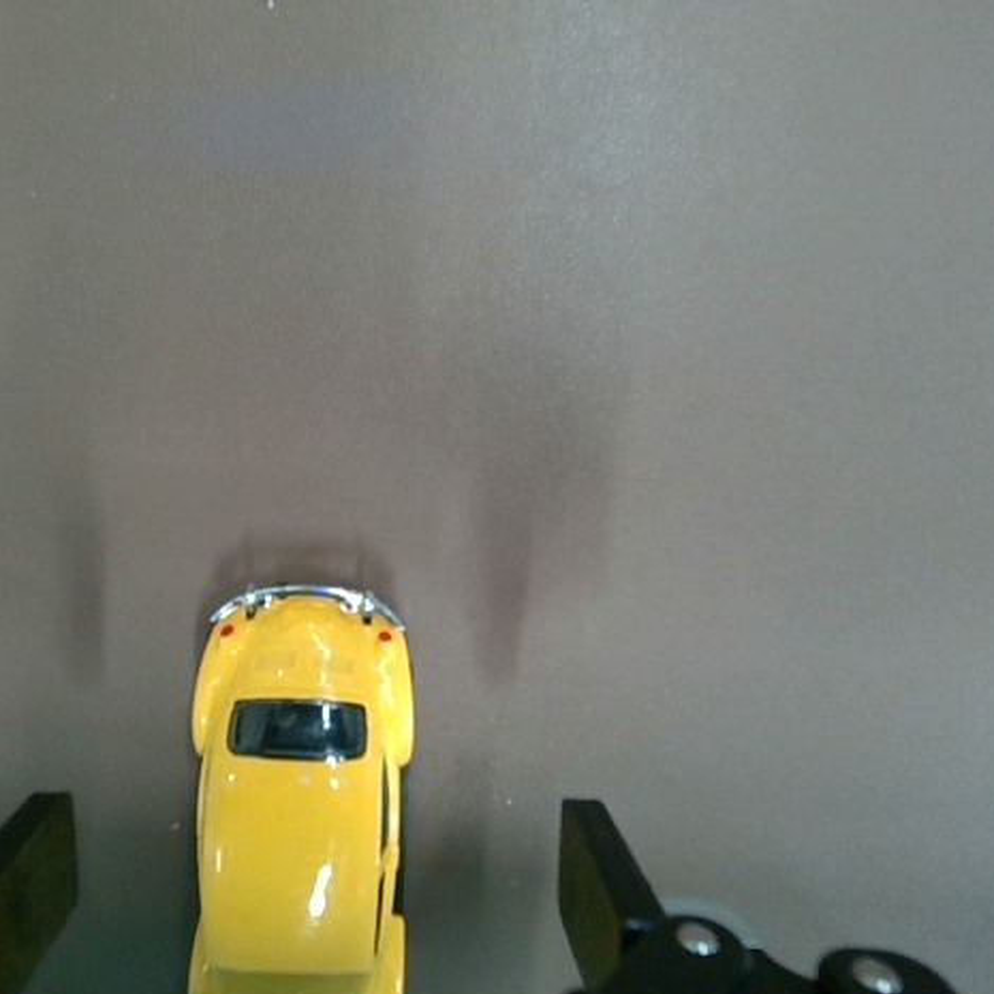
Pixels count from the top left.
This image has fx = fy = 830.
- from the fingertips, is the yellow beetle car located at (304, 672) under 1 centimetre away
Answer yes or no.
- no
